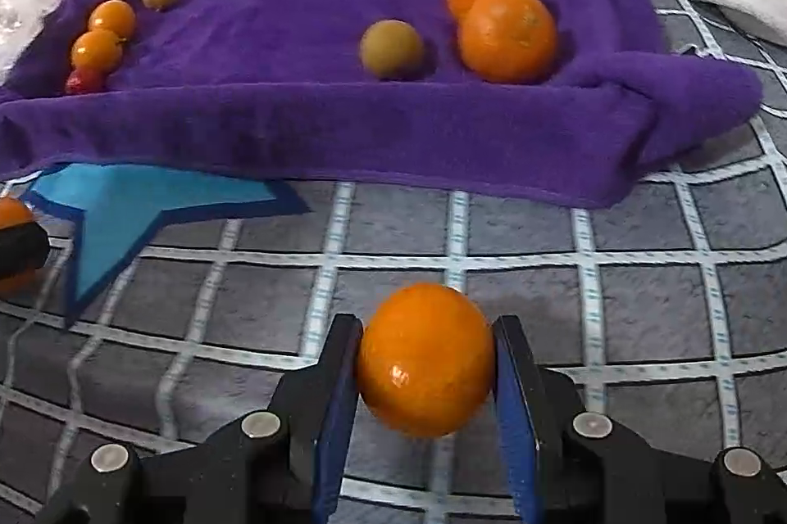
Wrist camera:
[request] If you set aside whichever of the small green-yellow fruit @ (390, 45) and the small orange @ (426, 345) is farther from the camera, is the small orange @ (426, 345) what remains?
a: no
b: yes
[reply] b: yes
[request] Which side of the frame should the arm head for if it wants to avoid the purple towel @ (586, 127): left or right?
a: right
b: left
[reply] b: left
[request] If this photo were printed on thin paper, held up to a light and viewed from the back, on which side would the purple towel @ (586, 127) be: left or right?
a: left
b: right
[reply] a: left
